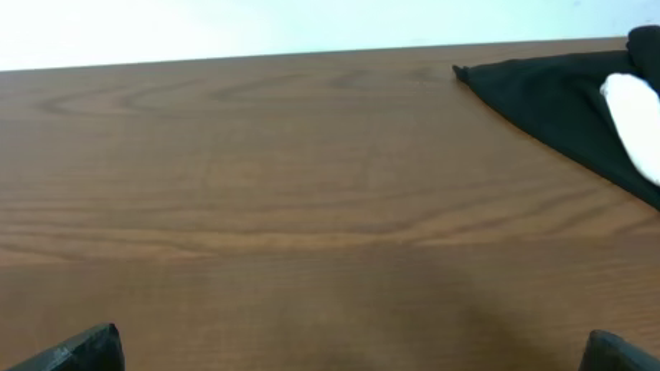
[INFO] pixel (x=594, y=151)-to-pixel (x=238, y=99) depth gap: 12.9cm
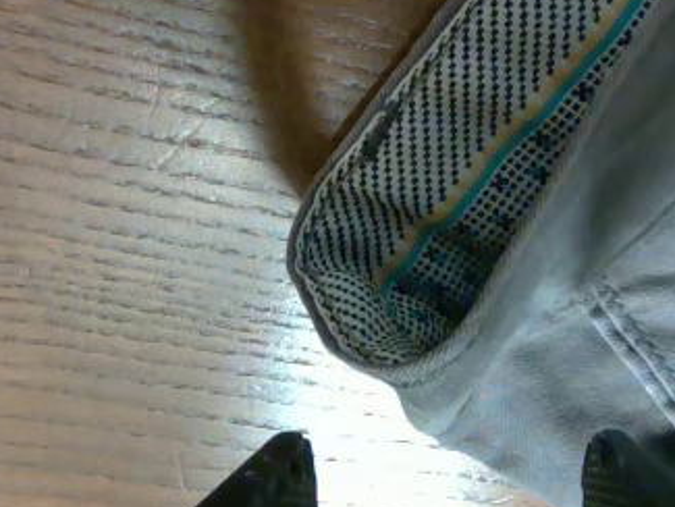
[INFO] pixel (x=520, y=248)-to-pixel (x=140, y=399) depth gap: 2.9cm
